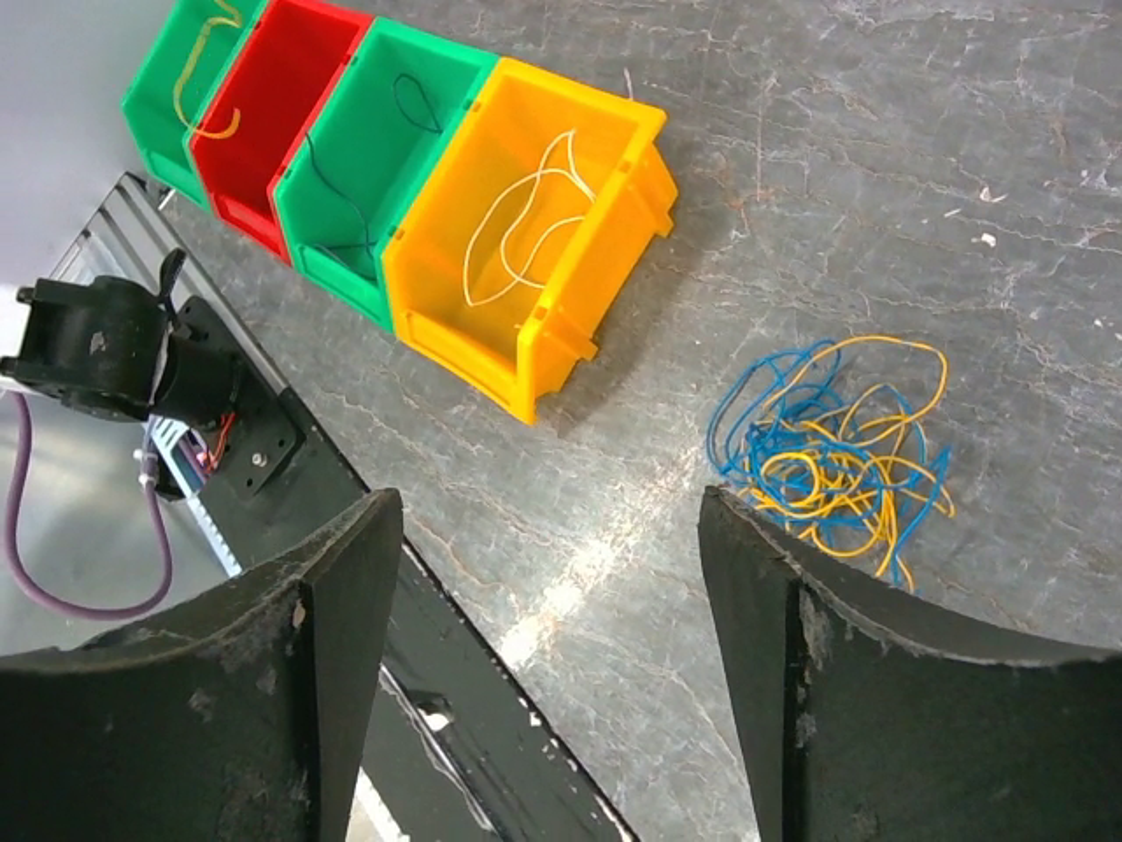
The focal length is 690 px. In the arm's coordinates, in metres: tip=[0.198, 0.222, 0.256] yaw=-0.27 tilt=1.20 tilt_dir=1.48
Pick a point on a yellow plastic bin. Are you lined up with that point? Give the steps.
Yellow plastic bin: at (628, 200)
Spot straight below the gripper: (742, 570)
Error right in the picture ~ -0.032 m
Error up in the picture ~ 0.192 m
Picture right, in the arm's axes = (cos(yaw), sin(yaw)) = (cos(-0.27), sin(-0.27)) = (0.964, -0.267)
Picture up, in the arm's axes = (-sin(yaw), cos(yaw)) = (0.267, 0.964)
Move = error right * picture right + error up * picture up = -0.032 * (0.964, -0.267) + 0.192 * (0.267, 0.964) = (0.020, 0.194) m
Target = tip + move = (0.198, 0.222) + (0.020, 0.194) = (0.218, 0.416) m
Distance to move = sqrt(0.020**2 + 0.194**2) = 0.195 m
Lined up (within 0.02 m)? 0.195 >= 0.02, so no
